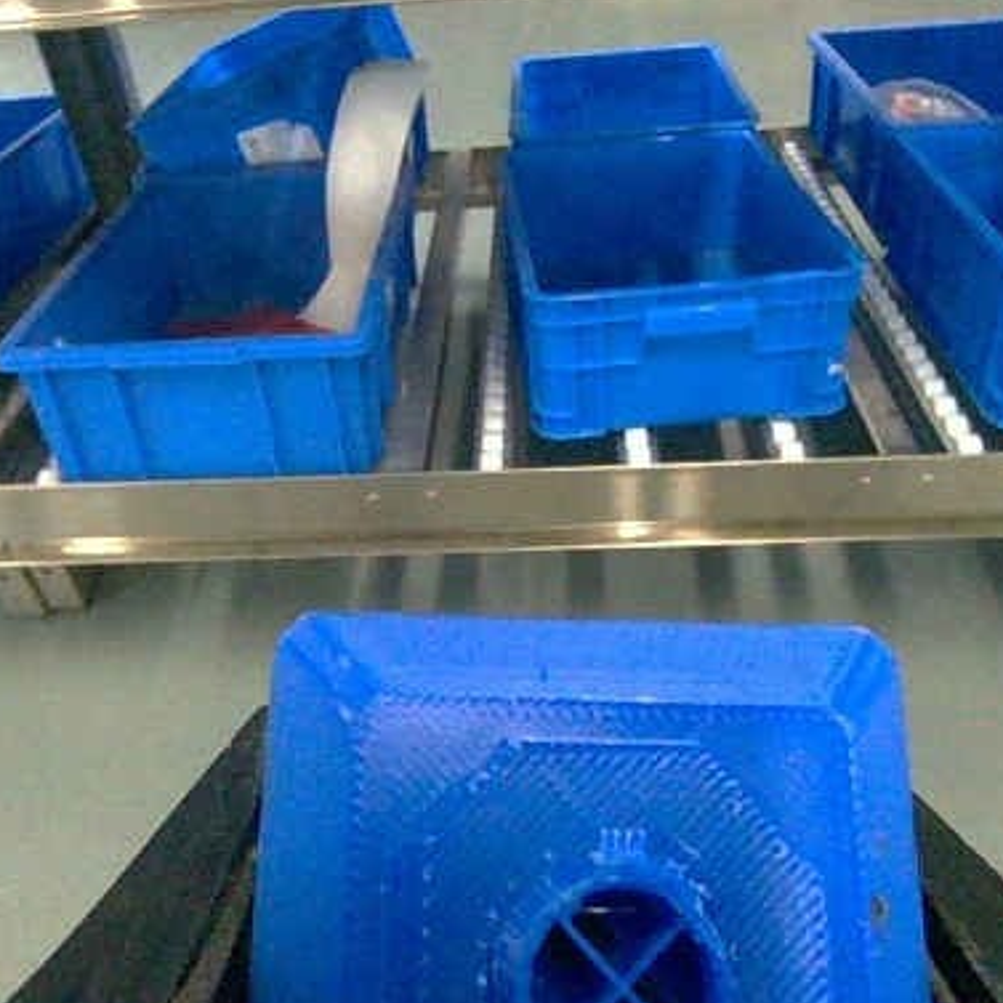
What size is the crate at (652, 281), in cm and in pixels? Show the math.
Actual size ~ 32.9 cm
Edge pixels: (515, 295), (862, 261)
Apparent size = sqrt((862 - 515)**2 + (295 - 261)**2) = 349 px
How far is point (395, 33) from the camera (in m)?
1.577
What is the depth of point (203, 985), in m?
0.065
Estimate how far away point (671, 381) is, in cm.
106.9
